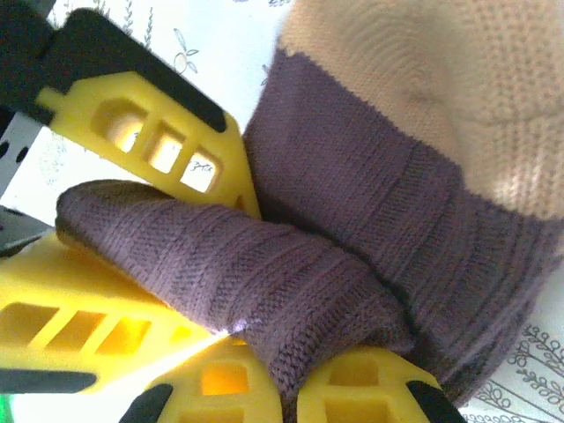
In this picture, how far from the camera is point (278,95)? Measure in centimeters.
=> around 9.4 cm
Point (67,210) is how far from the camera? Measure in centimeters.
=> around 8.3 cm
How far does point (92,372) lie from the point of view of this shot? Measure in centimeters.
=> around 8.2 cm
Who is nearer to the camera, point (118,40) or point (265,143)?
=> point (118,40)
